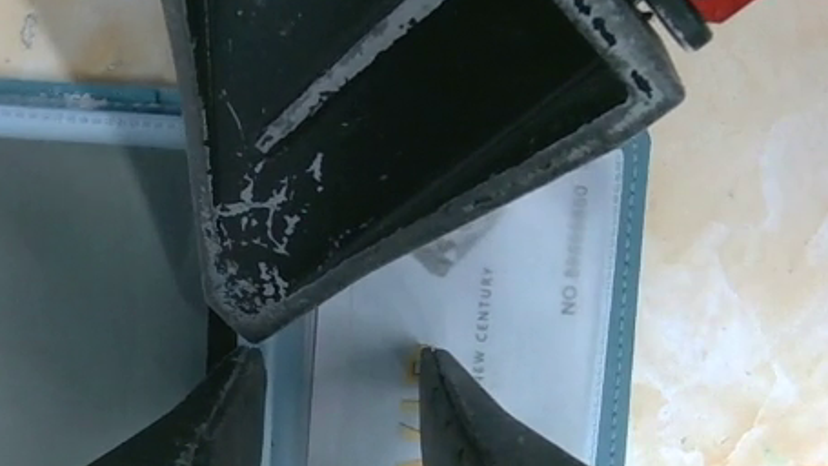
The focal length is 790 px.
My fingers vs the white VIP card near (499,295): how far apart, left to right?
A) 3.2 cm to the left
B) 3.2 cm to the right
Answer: B) 3.2 cm to the right
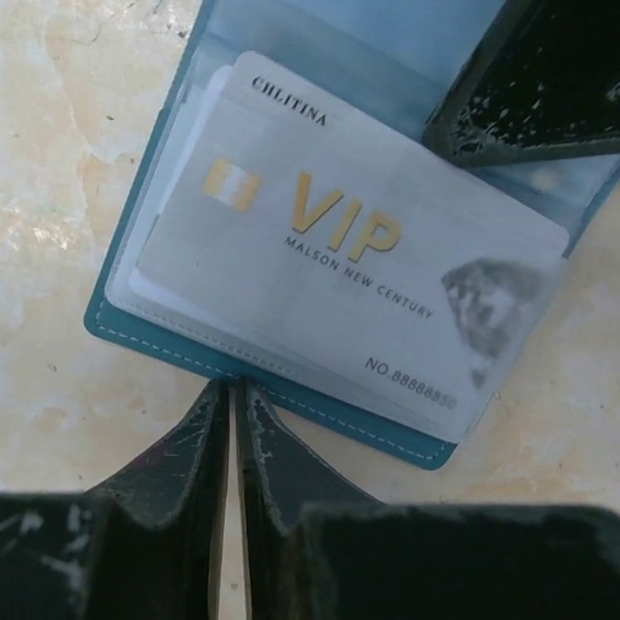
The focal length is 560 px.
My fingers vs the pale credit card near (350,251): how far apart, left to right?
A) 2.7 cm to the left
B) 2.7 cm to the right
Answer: B) 2.7 cm to the right
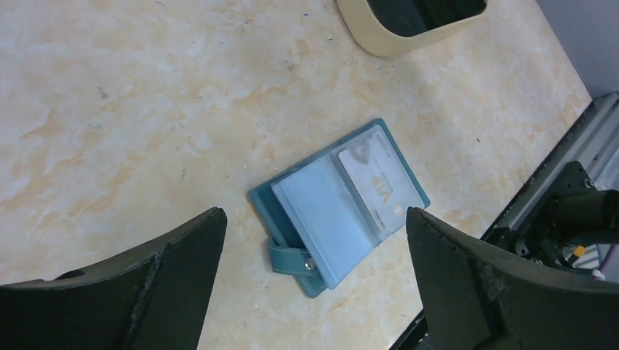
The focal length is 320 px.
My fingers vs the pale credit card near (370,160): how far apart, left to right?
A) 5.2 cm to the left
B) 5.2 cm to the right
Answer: B) 5.2 cm to the right
